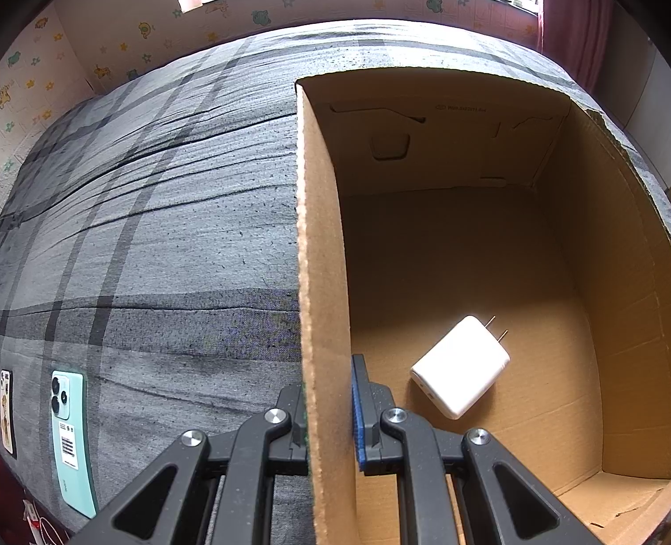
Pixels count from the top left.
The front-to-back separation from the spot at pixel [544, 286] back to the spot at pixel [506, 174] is 33 millimetres.
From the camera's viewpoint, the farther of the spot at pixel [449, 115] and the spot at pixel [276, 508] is the spot at pixel [449, 115].
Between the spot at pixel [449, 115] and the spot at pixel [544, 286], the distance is 152 millimetres.
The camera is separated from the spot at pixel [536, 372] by 148 millimetres.
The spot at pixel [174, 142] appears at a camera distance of 329 millimetres.
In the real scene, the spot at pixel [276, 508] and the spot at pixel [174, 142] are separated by 458 millimetres, point to point.
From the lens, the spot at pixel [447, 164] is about 203 millimetres away.
